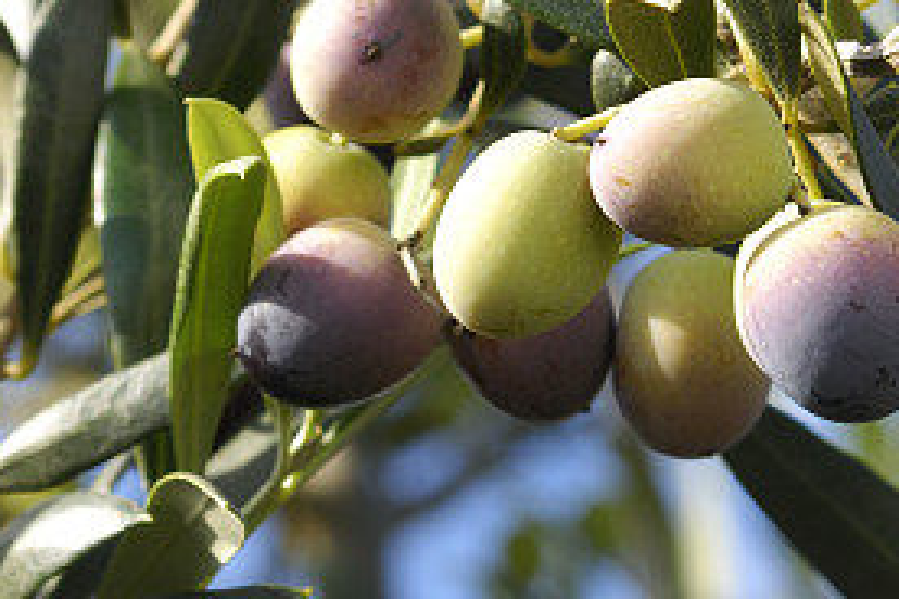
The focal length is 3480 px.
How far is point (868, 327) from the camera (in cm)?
29.9
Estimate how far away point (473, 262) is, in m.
0.31
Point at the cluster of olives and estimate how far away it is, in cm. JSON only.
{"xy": [571, 245], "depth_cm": 31.3}
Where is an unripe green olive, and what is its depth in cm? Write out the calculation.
Location: (522, 239)
Opposite edges: (496, 336), (548, 135)
Apparent size = √((548 - 496)² + (336 - 135)²) = 208 px
Actual size ≈ 1.9 cm
Depth = focal length × actual size / apparent size = 3480 × 1.9 / 208 = 31.8 cm
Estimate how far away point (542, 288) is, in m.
0.31
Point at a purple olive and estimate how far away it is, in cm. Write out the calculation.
Location: (333, 317)
Opposite edges: (239, 362), (408, 278)
Apparent size = √((408 - 239)² + (362 - 278)²) = 189 px
Actual size ≈ 1.8 cm
Depth = focal length × actual size / apparent size = 3480 × 1.8 / 189 = 33.1 cm
